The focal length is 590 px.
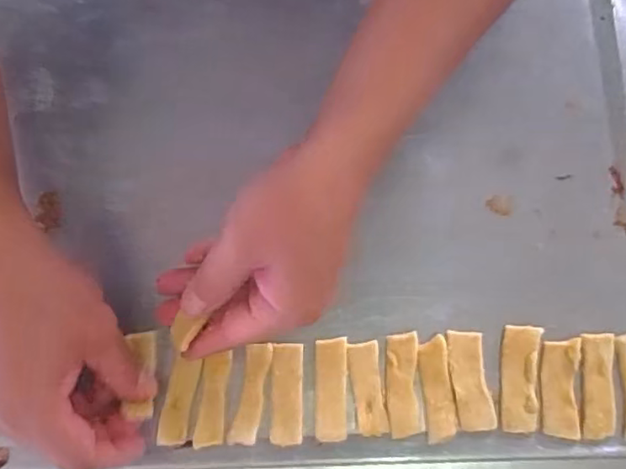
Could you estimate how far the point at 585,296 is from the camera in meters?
0.361

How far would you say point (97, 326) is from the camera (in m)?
0.303

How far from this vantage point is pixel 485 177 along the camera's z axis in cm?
37.8

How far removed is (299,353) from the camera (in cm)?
35.3

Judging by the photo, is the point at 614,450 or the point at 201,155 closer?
the point at 614,450

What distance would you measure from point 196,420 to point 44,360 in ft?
0.326

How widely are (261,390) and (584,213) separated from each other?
22.8 centimetres

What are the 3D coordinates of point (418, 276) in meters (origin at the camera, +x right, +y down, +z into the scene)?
(0.065, 0.026, 0.365)

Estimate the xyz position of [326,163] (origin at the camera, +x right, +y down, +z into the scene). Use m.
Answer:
(0.007, -0.035, 0.285)

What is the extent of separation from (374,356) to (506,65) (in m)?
0.211

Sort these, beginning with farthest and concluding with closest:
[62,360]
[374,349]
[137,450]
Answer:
[374,349] → [137,450] → [62,360]

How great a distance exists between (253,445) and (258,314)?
93 millimetres

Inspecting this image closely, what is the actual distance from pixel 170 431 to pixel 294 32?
269mm

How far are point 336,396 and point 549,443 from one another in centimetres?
12.4

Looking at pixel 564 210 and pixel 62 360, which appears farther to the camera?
pixel 564 210

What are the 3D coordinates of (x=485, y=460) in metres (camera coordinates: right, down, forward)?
(0.099, 0.130, 0.345)

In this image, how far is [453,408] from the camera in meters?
0.345

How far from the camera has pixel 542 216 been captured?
372mm

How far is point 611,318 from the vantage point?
35.7 cm

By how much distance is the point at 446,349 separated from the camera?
1.154 ft

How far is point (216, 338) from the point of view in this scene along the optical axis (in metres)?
0.314

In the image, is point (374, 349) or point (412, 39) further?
point (374, 349)

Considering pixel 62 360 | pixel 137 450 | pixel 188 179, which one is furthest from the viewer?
pixel 188 179
